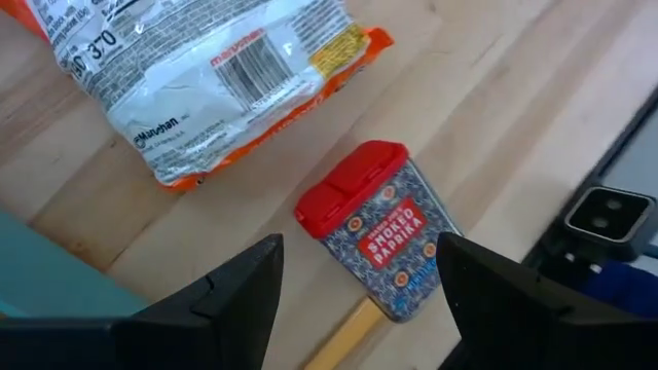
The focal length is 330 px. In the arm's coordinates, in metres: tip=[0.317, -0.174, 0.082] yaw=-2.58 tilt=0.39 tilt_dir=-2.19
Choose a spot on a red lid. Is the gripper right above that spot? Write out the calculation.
Red lid: pixel (334, 198)
Where the gripper would land: (292, 190)
Error right in the picture ≈ 0.012 m
Error up in the picture ≈ 0.003 m
Picture right, in the arm's axes = (cos(yaw), sin(yaw)) = (cos(-2.58), sin(-2.58)) = (-0.846, -0.533)
Picture up, in the arm's axes = (-sin(yaw), cos(yaw)) = (0.533, -0.846)
Move = error right × picture right + error up × picture up = 0.012 × (-0.846, -0.533) + 0.003 × (0.533, -0.846) = (-0.009, -0.009) m
New position = tip + move = (0.317, -0.174) + (-0.009, -0.009) = (0.308, -0.183) m
Length of the move = √((-0.009)² + (-0.009)²) = 0.013 m
Lined up (within 0.02 m)? 0.013 < 0.02, so yes
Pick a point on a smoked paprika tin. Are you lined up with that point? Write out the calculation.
Smoked paprika tin: pixel (371, 211)
Where the gripper would land: (292, 190)
Error right in the picture ≈ 0.028 m
Error up in the picture ≈ -0.004 m
Picture right, in the arm's axes = (cos(yaw), sin(yaw)) = (cos(-2.58), sin(-2.58)) = (-0.846, -0.533)
Picture up, in the arm's axes = (-sin(yaw), cos(yaw)) = (0.533, -0.846)
Move = error right × picture right + error up × picture up = 0.028 × (-0.846, -0.533) + (-0.004) × (0.533, -0.846) = (-0.026, -0.012) m
New position = tip + move = (0.317, -0.174) + (-0.026, -0.012) = (0.291, -0.186) m
Length of the move = √((-0.026)² + (-0.012)²) = 0.029 m
Lined up (within 0.02 m)? 0.029 ≥ 0.02, so no
